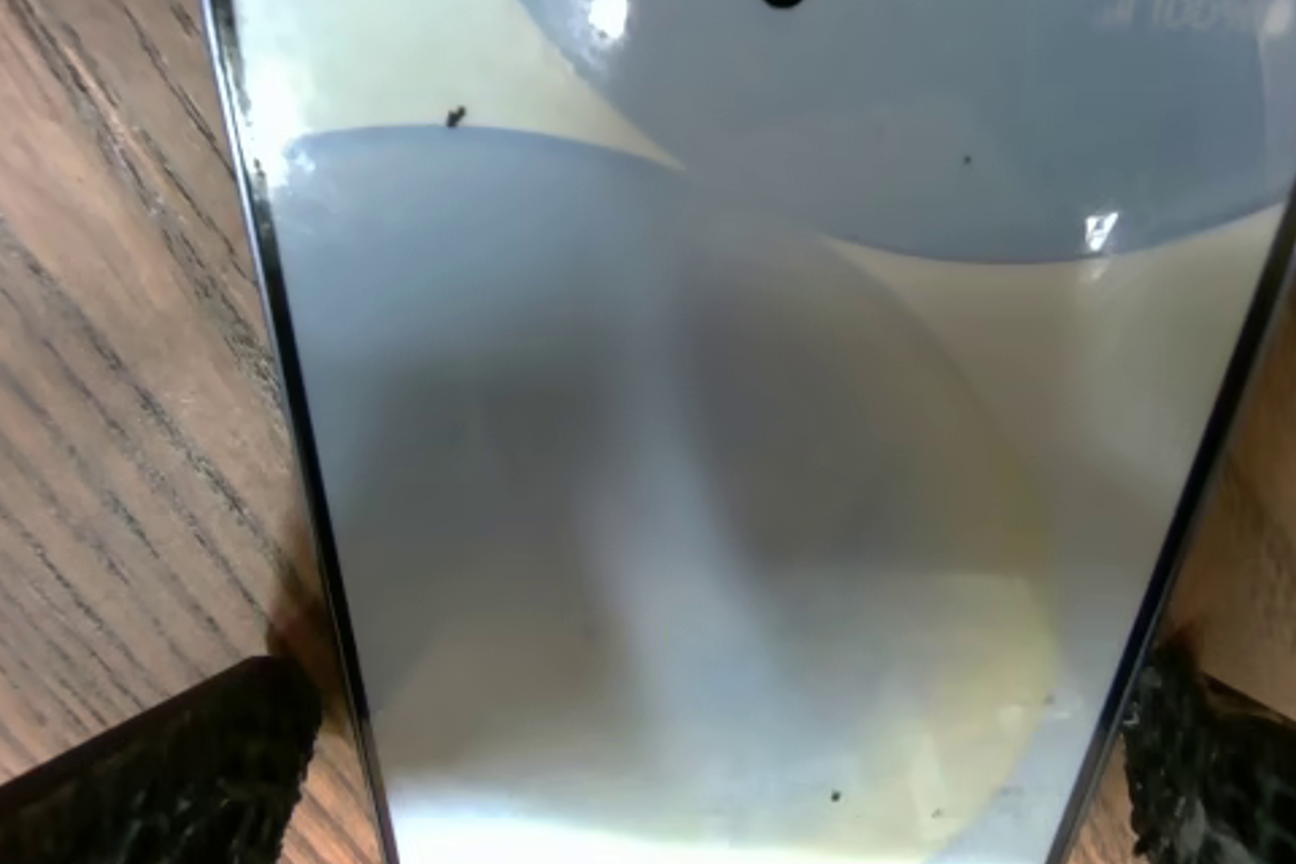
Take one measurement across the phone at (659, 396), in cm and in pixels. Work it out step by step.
Physical span ≈ 8.3 cm
Edge pixels: (295, 396), (1235, 396)
Apparent span = 1235 − 295 = 940 px
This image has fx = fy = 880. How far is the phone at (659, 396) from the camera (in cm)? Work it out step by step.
Depth = focal length × physical span ÷ apparent span = 880 × 8.3 ÷ 940 = 7.8 cm
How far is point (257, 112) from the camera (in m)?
0.066
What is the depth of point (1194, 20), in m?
0.061
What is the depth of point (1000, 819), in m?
0.100
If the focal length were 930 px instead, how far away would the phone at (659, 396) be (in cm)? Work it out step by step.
Depth = focal length × physical span ÷ apparent span = 930 × 8.3 ÷ 940 = 8.2 cm
